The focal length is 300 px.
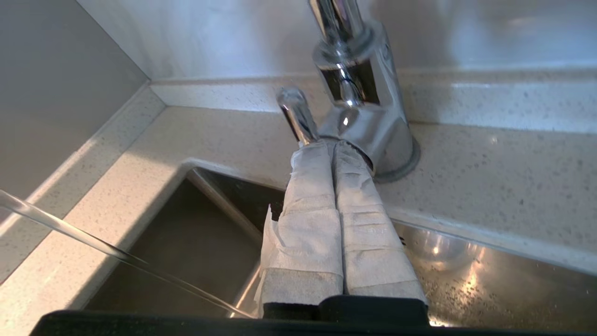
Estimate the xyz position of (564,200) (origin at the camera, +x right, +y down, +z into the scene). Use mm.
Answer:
(173, 21, 195)

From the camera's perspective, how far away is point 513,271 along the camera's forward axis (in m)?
0.21

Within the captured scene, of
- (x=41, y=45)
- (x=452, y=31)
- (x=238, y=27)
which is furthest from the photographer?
(x=41, y=45)

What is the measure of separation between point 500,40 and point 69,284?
459 mm

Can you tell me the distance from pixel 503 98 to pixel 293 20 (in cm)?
17.9

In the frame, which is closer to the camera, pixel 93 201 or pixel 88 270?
pixel 88 270

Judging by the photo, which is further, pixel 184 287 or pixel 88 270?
pixel 184 287

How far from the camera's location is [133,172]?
423mm

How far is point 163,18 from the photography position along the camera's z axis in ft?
1.14

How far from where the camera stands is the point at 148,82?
0.50 m

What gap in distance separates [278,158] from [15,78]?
0.36 meters

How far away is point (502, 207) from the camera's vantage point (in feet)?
0.68

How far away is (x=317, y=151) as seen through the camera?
0.12 metres

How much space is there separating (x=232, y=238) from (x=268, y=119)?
207 mm

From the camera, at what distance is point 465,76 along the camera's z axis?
22.3cm

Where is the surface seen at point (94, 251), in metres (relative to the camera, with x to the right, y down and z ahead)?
(-0.237, 0.095, 0.346)

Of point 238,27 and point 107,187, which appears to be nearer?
point 238,27

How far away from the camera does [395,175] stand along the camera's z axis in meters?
0.24

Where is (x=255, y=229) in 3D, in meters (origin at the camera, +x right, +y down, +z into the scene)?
(-0.072, 0.098, 0.491)

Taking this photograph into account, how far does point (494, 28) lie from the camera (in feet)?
0.62

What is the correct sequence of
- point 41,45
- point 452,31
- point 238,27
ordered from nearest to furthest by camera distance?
point 452,31
point 238,27
point 41,45

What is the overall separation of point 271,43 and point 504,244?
258mm

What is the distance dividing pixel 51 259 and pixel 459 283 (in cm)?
46.5
